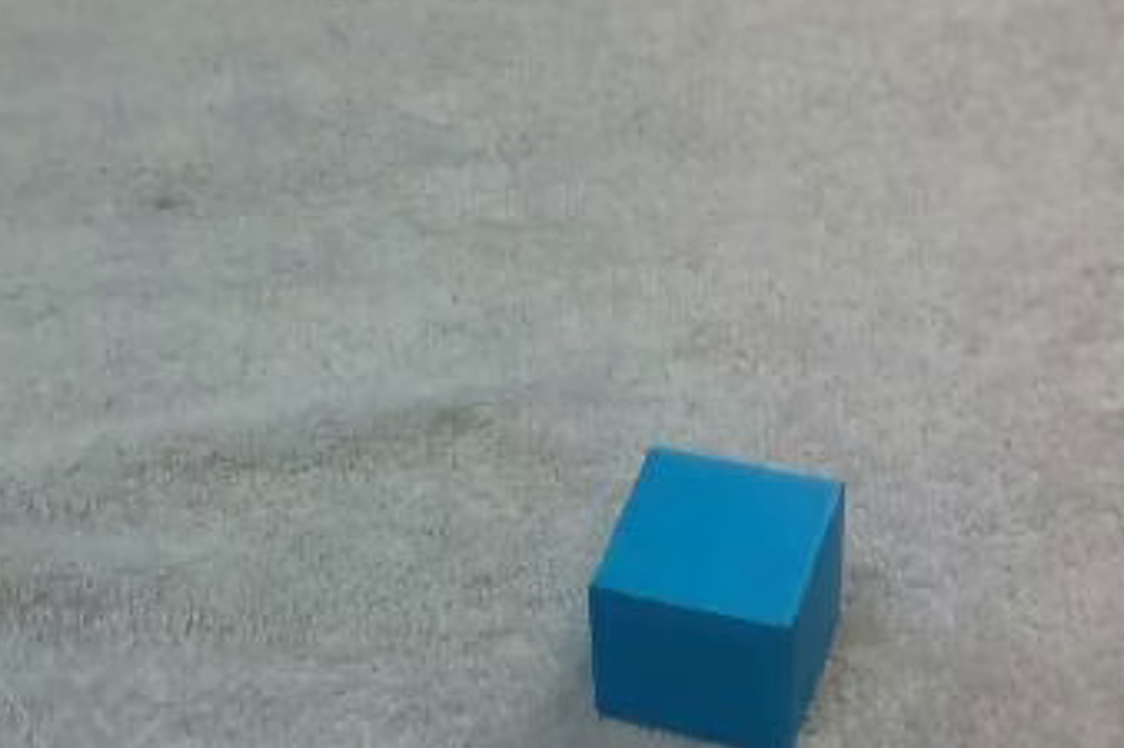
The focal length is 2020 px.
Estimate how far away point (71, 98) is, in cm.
59.2
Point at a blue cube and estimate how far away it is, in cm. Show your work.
Location: (723, 570)
Edge pixels: (687, 732), (744, 462)
Apparent span = sqrt((744 - 687)^2 + (732 - 462)^2) = 276 px
Physical span: about 5.5 cm
Distance from the camera = focal length * physical span / apparent span = 2020 * 5.5 / 276 = 40.3 cm
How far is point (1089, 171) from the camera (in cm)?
50.8
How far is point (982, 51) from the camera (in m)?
0.55
